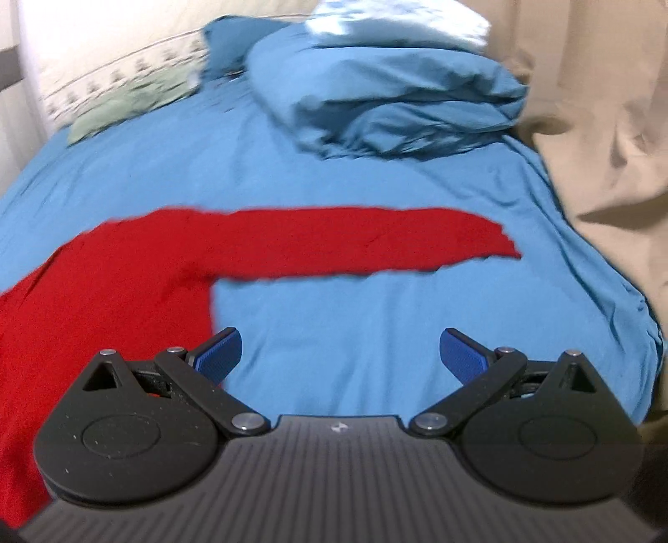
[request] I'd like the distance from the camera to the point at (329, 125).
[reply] Around 56 centimetres
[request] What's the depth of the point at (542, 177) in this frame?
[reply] Around 48 centimetres
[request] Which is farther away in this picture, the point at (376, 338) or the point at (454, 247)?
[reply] The point at (454, 247)
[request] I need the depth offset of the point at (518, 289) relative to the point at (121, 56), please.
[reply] Around -71 centimetres
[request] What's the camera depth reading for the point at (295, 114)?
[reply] Around 55 centimetres
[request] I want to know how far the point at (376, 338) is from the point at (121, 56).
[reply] Around 187 centimetres
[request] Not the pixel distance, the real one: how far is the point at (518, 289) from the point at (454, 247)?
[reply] Around 10 centimetres
